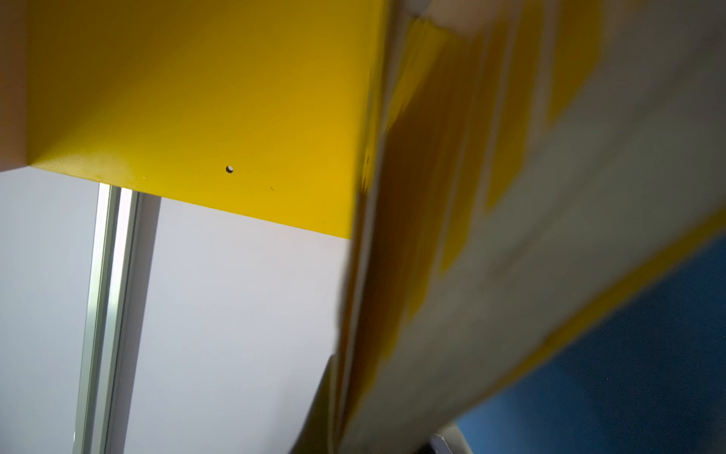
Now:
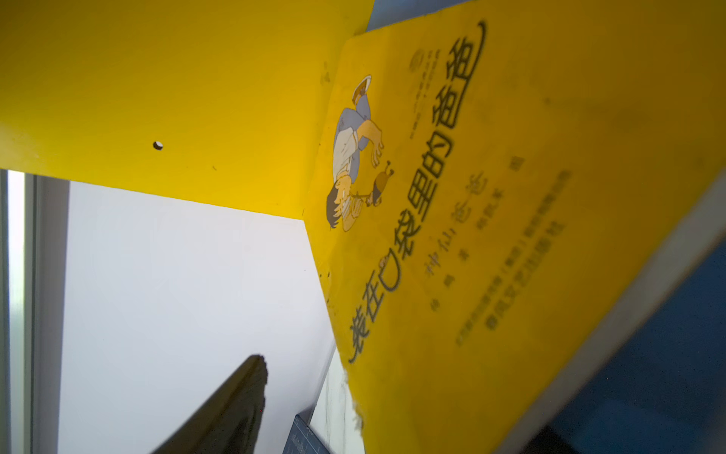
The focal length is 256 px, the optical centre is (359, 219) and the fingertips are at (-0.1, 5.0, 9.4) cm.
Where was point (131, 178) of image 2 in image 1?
[205, 195]
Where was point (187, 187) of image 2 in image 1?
[248, 204]
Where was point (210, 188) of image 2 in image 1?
[266, 206]
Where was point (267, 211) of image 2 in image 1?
[313, 228]
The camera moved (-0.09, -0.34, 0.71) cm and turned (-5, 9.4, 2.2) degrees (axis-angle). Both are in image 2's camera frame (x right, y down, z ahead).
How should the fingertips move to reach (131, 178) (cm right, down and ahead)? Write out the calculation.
In image 1: (205, 195)
Lens distortion: small
Corrected for the turn = (205, 195) rotated by (5, -9.4, -2.2) degrees = (137, 175)
Parallax in x = 137 − 131 = 6 px, too small to triangulate
Depth by eye ≈ 19.7 cm
Right of the camera ≈ -17.5 cm
Down from the camera ≈ -3.0 cm
Offset = (right, down, depth) − fingertips = (-17.5, -3.0, 19.7) − (-0.1, 5.0, 9.4) = (-17.4, -8.0, 10.3) cm
Between the fingers? no
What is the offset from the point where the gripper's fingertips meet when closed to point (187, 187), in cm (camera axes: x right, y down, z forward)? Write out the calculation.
In image 1: (248, 204)
Lens distortion: small
Corrected for the turn = (248, 204) rotated by (5, -9.4, -2.2) degrees = (191, 185)
Parallax in x = 191 − 187 = 4 px, too small to triangulate
Depth by eye ≈ 21.5 cm
Right of the camera ≈ -14.4 cm
Down from the camera ≈ -2.5 cm
Offset = (right, down, depth) − fingertips = (-14.4, -2.5, 21.5) − (-0.1, 5.0, 9.4) = (-14.3, -7.5, 12.1) cm
Between the fingers? no
